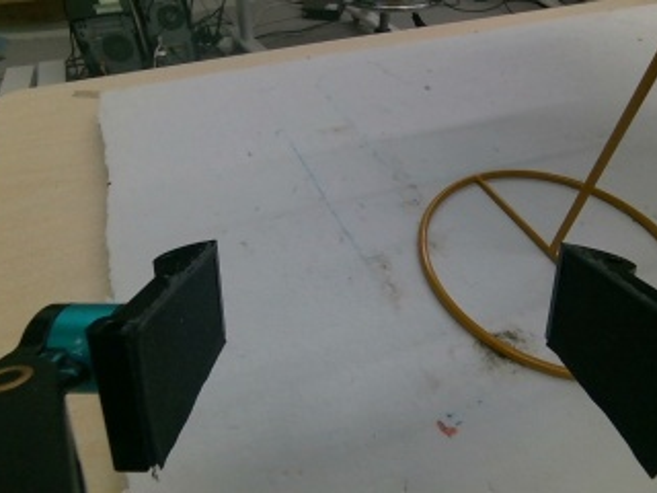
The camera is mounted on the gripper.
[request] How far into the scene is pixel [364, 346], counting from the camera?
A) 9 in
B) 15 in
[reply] A)
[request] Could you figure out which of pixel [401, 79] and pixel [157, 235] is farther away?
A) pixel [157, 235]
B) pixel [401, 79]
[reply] B)
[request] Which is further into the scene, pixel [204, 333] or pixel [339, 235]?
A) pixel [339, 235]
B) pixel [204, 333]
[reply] A)
